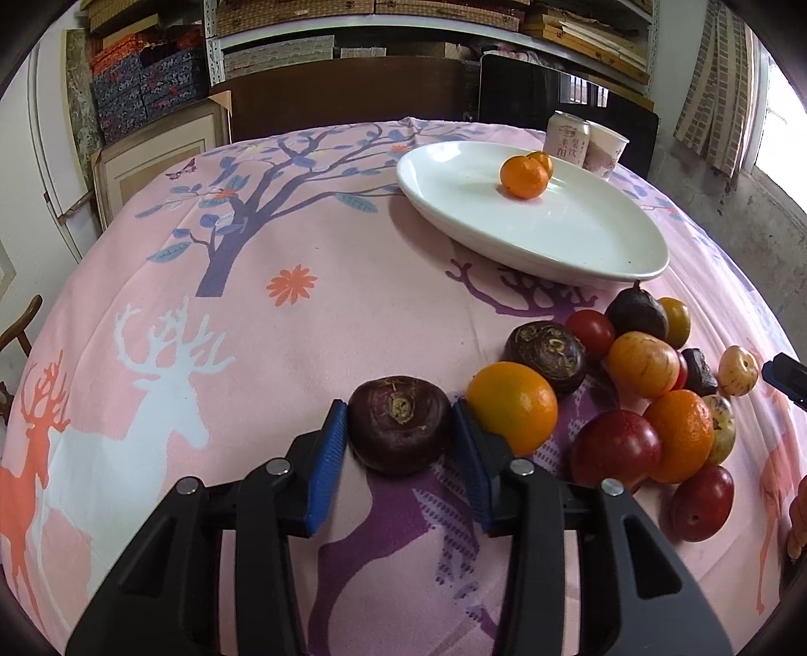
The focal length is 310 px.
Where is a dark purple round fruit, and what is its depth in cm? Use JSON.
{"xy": [400, 427], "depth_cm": 11.1}
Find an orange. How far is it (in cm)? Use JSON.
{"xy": [512, 406], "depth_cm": 10.4}
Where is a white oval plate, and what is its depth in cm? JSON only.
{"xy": [595, 237], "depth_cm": 23.6}
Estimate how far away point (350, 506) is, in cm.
10.8
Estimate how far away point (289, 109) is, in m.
0.812
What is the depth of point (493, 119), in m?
2.048
